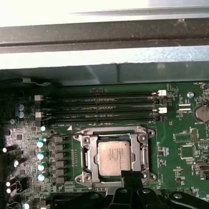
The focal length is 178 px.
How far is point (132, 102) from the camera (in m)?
0.22
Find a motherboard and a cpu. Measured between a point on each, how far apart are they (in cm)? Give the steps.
Motherboard: at (186, 150), depth ≈ 22.5 cm
Cpu: at (114, 158), depth ≈ 21.7 cm
Offset in the image plane ≈ 9.1 cm
Depth offset = 22.5 − 21.7 = 0.8 cm
Total distance = √(offset in the image plane² + depth offset²) = √(9.1² + 0.8²) = 9.1 cm
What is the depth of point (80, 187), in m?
0.23
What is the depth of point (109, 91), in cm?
22.6
